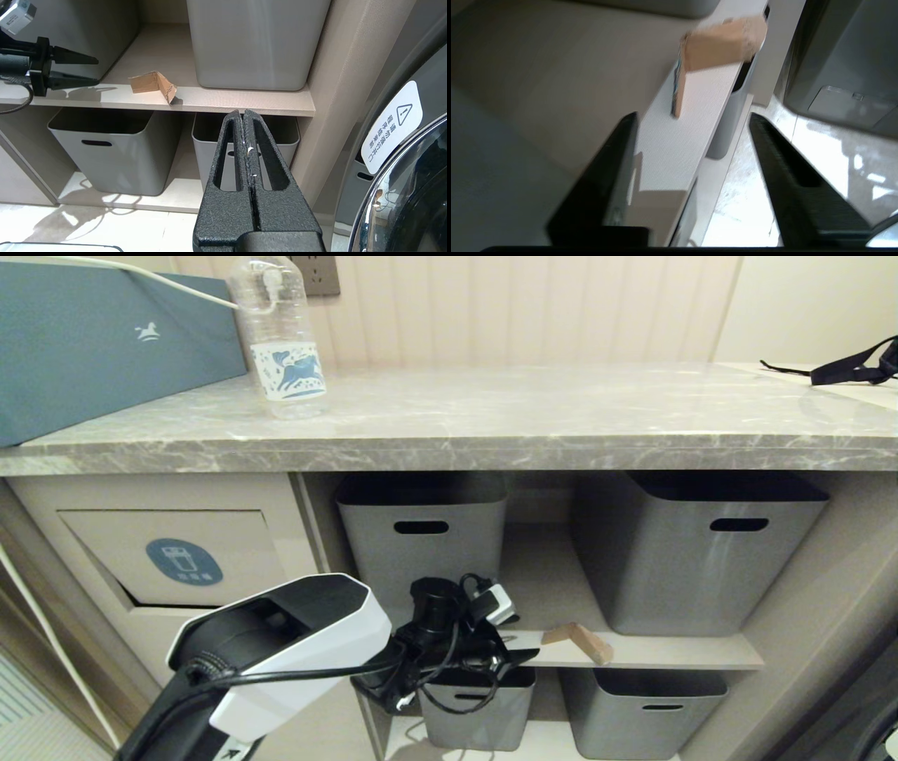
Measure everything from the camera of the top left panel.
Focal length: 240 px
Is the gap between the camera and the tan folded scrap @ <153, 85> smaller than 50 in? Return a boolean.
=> True
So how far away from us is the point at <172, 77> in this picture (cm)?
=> Approximately 55.7 cm.
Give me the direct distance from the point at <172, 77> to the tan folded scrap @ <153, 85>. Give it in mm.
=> Approximately 55 mm.
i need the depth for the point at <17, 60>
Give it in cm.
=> Approximately 35.4 cm.
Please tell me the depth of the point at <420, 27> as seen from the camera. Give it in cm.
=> Approximately 28.2 cm.
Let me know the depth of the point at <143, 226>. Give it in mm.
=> Approximately 745 mm.
